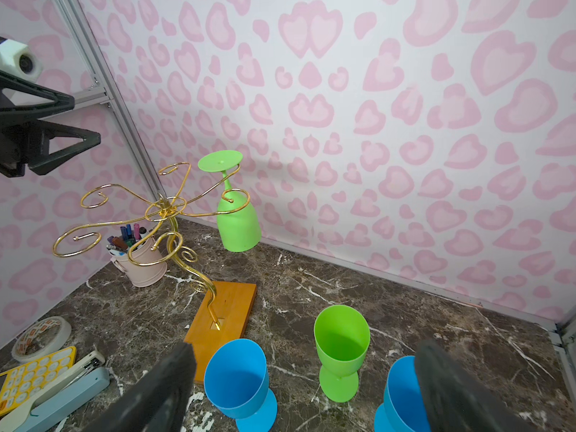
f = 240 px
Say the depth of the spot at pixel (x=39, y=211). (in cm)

Approx. 65.5cm.

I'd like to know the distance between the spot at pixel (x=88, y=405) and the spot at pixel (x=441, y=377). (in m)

Approx. 0.653m.

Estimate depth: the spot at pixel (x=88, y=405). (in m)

Approx. 0.480m.

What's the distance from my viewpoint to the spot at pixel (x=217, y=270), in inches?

Approx. 27.3in.

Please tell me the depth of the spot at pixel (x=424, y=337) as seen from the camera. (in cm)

Approx. 49.3cm.

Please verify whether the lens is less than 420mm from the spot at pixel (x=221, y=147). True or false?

False.

